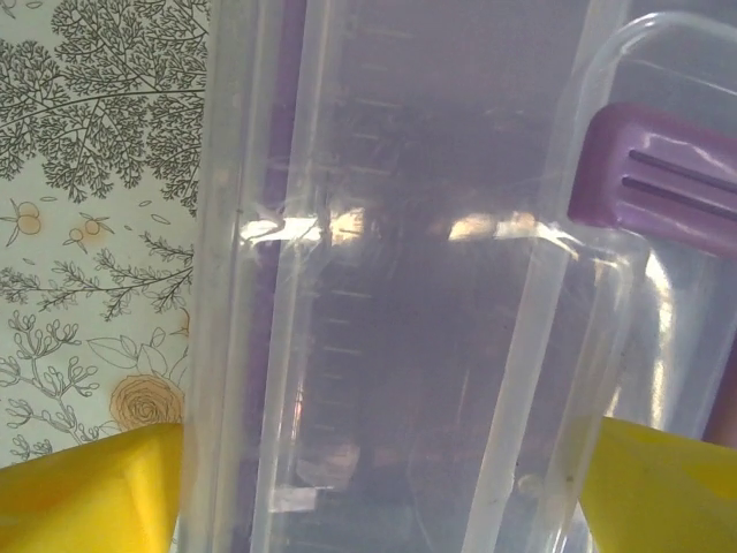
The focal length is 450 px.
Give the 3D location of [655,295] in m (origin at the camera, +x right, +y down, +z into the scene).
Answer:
(0.102, 0.007, 0.160)

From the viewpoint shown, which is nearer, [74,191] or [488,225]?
[488,225]

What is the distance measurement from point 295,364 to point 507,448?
8.3cm

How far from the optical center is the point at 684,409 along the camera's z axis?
0.17 meters

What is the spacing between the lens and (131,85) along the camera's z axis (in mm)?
191

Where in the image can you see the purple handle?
(668, 173)

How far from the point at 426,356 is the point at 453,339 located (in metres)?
0.01

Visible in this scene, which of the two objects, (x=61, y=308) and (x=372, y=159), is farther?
(x=61, y=308)

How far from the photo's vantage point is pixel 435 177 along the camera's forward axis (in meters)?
0.15

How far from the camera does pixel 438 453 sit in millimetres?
166

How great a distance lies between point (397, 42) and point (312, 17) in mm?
29

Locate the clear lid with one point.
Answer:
(403,230)

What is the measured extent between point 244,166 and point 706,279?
16.8cm

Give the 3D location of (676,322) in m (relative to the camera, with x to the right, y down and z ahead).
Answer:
(0.112, 0.016, 0.163)

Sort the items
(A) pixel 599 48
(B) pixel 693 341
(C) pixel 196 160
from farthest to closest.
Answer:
(C) pixel 196 160 → (B) pixel 693 341 → (A) pixel 599 48

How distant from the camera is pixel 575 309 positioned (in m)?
0.16

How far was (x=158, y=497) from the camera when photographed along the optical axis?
3.25 inches

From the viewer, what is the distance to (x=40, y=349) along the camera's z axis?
0.22 m

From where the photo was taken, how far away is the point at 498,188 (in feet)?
0.49
